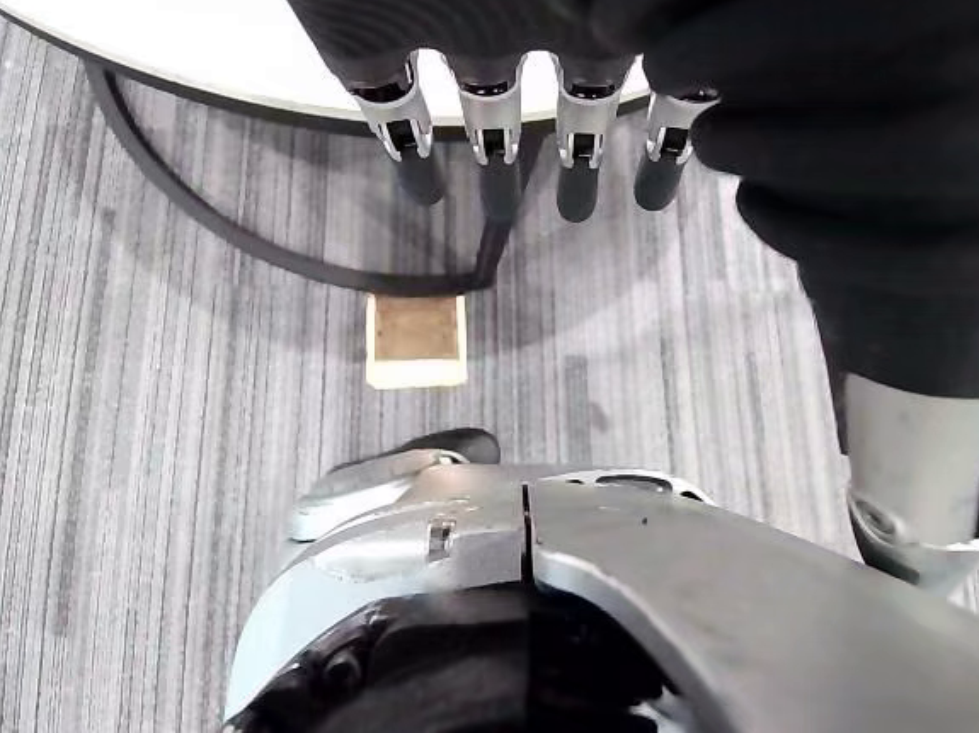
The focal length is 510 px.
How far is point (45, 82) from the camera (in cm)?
57.4
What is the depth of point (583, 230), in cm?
64.2
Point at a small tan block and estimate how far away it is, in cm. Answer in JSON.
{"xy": [414, 340], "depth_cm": 58.5}
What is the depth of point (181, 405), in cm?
53.8
